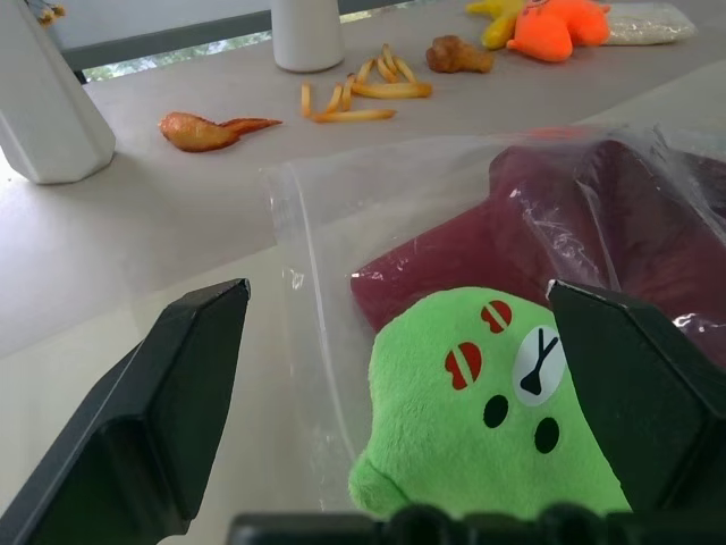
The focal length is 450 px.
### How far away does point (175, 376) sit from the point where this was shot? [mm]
64mm.

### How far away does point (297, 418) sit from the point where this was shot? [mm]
177mm.

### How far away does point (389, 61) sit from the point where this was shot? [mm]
430mm.

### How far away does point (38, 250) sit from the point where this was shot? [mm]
263mm.

